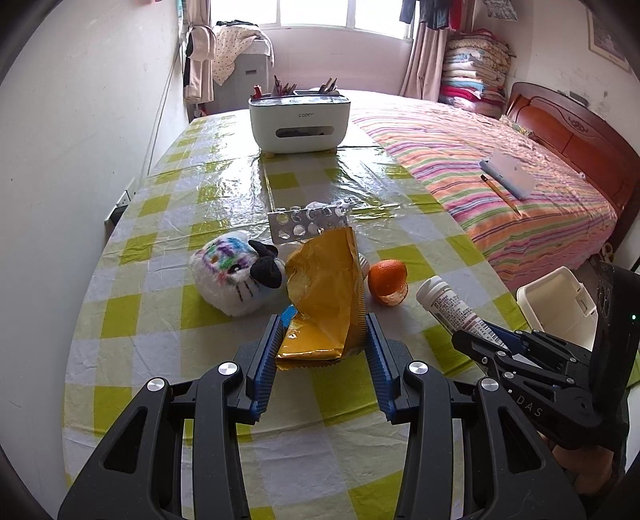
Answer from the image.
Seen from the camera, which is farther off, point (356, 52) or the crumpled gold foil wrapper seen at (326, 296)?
Between point (356, 52) and the crumpled gold foil wrapper seen at (326, 296), the object deeper in the scene is point (356, 52).
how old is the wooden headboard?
i can't tell its age from the photo.
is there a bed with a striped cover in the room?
yes, there is
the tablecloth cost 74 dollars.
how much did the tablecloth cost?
74 dollars
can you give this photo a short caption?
robot gripper holding a shiny packet over a table
